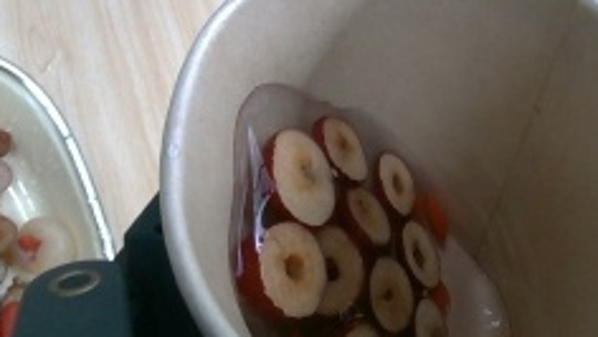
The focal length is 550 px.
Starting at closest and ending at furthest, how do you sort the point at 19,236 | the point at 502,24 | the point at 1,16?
the point at 502,24
the point at 19,236
the point at 1,16

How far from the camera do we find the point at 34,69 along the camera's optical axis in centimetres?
36.5

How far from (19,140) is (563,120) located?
7.91 inches

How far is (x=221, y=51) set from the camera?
3.21 inches

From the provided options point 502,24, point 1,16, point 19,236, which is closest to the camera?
point 502,24

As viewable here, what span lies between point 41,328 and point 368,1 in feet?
0.232

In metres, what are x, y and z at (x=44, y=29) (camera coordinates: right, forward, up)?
(-0.167, 0.380, 0.093)

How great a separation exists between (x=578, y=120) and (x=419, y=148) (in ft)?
0.142

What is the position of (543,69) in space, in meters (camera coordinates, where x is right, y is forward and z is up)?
(0.044, 0.094, 0.018)

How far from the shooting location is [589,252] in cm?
8.7

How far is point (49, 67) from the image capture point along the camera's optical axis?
372mm

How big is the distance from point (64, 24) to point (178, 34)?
0.312ft

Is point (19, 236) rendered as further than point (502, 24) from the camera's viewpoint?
Yes

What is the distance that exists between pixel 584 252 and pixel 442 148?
44 millimetres

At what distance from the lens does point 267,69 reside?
9.3cm

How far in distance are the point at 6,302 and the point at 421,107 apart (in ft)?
0.544

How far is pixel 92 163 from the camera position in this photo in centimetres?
37.1

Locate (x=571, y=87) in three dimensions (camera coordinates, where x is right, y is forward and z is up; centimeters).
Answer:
(4.7, 8.9, 1.4)

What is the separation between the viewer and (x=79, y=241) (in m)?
0.220

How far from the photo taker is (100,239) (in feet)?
0.718

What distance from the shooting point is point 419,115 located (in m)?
0.121
